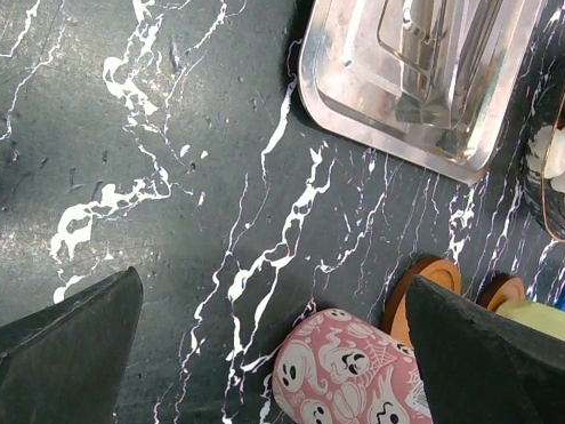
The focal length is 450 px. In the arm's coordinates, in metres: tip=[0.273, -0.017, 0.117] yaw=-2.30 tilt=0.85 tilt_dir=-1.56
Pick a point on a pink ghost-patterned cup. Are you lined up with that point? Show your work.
Pink ghost-patterned cup: at (348, 383)
Where the gripper would land if lowered vertically: (142, 208)
Error right in the picture ≈ 0.086 m
Error up in the picture ≈ -0.108 m
Picture right, in the arm's axes = (cos(yaw), sin(yaw)) = (cos(-2.30), sin(-2.30)) = (-0.666, -0.746)
Picture up, in the arm's axes = (-sin(yaw), cos(yaw)) = (0.746, -0.666)
Move = error right · picture right + error up · picture up = 0.086 · (-0.666, -0.746) + (-0.108) · (0.746, -0.666) = (-0.138, 0.008) m
Target = tip + move = (0.273, -0.017) + (-0.138, 0.008) = (0.135, -0.009) m
Length of the move = √((-0.138)² + 0.008²) = 0.138 m
Lined up (within 0.02 m)? 0.138 ≥ 0.02, so no
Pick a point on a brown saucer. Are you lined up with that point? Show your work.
Brown saucer: at (440, 271)
Where the gripper would land if lowered vertically: (142, 208)
Error right in the picture ≈ 0.271 m
Error up in the picture ≈ -0.112 m
Picture right, in the arm's axes = (cos(yaw), sin(yaw)) = (cos(-2.30), sin(-2.30)) = (-0.666, -0.746)
Picture up, in the arm's axes = (-sin(yaw), cos(yaw)) = (0.746, -0.666)
Move = error right · picture right + error up · picture up = 0.271 · (-0.666, -0.746) + (-0.112) · (0.746, -0.666) = (-0.264, -0.128) m
Target = tip + move = (0.273, -0.017) + (-0.264, -0.128) = (0.009, -0.145) m
Length of the move = √((-0.264)² + (-0.128)²) = 0.293 m
Lined up (within 0.02 m)? 0.293 ≥ 0.02, so no
